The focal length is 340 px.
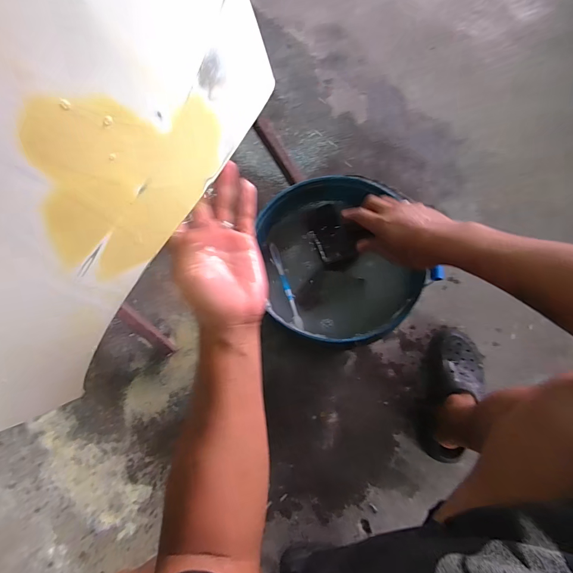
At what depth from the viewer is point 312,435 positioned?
78.7 cm

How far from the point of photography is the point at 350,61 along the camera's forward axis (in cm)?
114.8

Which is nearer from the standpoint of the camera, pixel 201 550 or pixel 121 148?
pixel 121 148

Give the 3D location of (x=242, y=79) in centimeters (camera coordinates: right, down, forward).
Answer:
(-3.4, -16.1, 26.1)

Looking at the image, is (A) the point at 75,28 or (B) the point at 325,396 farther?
(B) the point at 325,396

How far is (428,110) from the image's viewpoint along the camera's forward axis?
3.906ft

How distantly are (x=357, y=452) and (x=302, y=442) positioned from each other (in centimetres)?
12.8

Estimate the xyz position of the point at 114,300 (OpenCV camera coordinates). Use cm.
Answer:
(-14.5, 1.2, 28.2)

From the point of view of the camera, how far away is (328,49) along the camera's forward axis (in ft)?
3.735

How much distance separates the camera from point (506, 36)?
3.644 feet

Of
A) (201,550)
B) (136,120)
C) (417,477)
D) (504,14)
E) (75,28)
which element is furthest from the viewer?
(504,14)

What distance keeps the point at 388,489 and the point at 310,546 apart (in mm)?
209

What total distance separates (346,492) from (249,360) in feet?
1.980

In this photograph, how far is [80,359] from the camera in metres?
0.308

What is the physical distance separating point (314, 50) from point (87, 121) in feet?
3.974

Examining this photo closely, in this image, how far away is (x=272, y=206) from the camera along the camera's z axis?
2.013 ft

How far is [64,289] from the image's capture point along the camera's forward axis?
23.9 cm

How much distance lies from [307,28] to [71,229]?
1322 millimetres

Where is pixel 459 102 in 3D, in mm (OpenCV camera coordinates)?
(589, -628, 1143)

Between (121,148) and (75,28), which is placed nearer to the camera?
(75,28)

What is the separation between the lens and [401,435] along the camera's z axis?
787 millimetres

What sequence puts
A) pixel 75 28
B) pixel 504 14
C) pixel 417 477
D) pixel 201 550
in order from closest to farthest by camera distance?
pixel 75 28 < pixel 201 550 < pixel 417 477 < pixel 504 14
